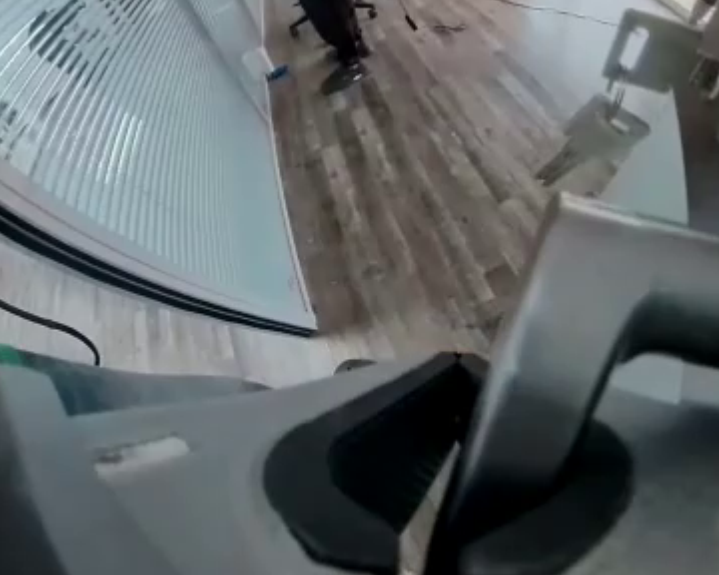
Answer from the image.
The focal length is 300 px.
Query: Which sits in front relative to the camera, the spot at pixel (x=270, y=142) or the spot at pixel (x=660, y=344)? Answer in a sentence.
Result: Checking the spot at pixel (x=270, y=142) against the spot at pixel (x=660, y=344), the one with less depth is the spot at pixel (x=660, y=344).
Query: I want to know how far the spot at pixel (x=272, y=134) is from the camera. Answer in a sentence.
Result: The spot at pixel (x=272, y=134) is at a depth of 1.48 metres.
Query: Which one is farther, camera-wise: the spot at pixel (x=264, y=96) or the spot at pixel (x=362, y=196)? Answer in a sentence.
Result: Between the spot at pixel (x=264, y=96) and the spot at pixel (x=362, y=196), the greater distance from the camera belongs to the spot at pixel (x=264, y=96).
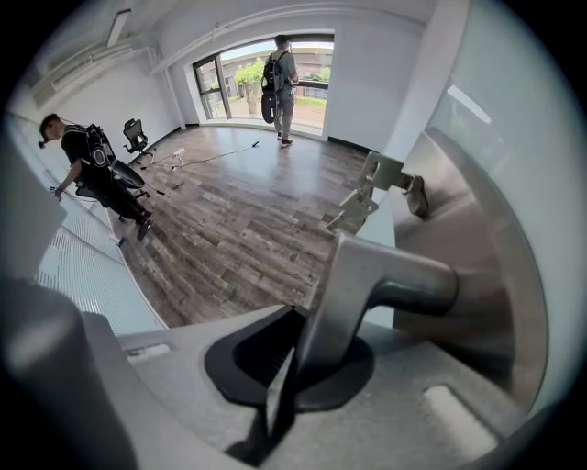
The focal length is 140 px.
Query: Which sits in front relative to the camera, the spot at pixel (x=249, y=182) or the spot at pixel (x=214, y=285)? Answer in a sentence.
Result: Checking the spot at pixel (x=249, y=182) against the spot at pixel (x=214, y=285), the one with less depth is the spot at pixel (x=214, y=285).
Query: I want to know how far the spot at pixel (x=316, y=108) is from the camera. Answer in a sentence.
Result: The spot at pixel (x=316, y=108) is at a depth of 1.95 metres.
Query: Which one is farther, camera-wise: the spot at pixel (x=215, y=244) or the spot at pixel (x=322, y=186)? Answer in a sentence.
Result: Between the spot at pixel (x=215, y=244) and the spot at pixel (x=322, y=186), the greater distance from the camera belongs to the spot at pixel (x=322, y=186).
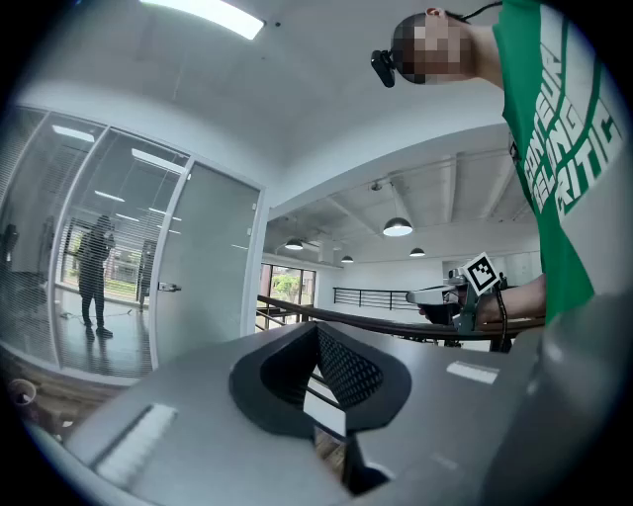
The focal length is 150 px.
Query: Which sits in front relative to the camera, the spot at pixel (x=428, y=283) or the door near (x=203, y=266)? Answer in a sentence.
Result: Checking the spot at pixel (x=428, y=283) against the door near (x=203, y=266), the one with less depth is the door near (x=203, y=266).
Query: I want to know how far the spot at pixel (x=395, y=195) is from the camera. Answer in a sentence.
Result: The spot at pixel (x=395, y=195) is at a depth of 3.39 metres.
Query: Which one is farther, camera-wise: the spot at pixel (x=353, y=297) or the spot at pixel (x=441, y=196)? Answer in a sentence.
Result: Between the spot at pixel (x=353, y=297) and the spot at pixel (x=441, y=196), the greater distance from the camera belongs to the spot at pixel (x=353, y=297).
